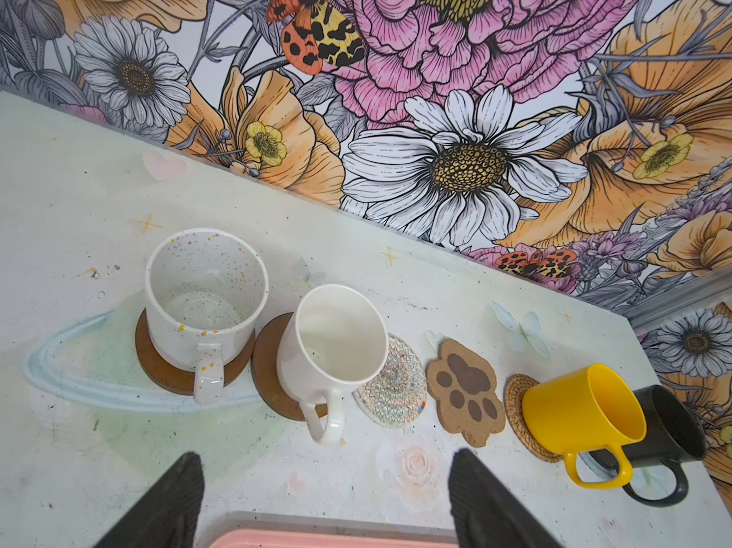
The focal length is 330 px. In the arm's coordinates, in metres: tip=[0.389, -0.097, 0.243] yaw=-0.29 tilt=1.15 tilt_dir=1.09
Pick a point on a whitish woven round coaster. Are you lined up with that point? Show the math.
Whitish woven round coaster: at (395, 388)
Where the gripper would land if it went straight down: (216, 524)
Offset right in the image ≈ 0.177 m
Offset up in the image ≈ 0.124 m
Image right, in the arm's axes = (cos(yaw), sin(yaw)) = (cos(-0.29), sin(-0.29)) = (0.958, -0.286)
Image up, in the arm's axes = (-sin(yaw), cos(yaw)) = (0.286, 0.958)
Move = offset right * image right + offset up * image up = 0.177 * (0.958, -0.286) + 0.124 * (0.286, 0.958) = (0.205, 0.068) m
New position = tip + move = (0.389, -0.097) + (0.205, 0.068) = (0.594, -0.029) m
Length of the move = sqrt(0.205^2 + 0.068^2) = 0.216 m
Lined up (within 0.02 m)? 0.216 >= 0.02, so no
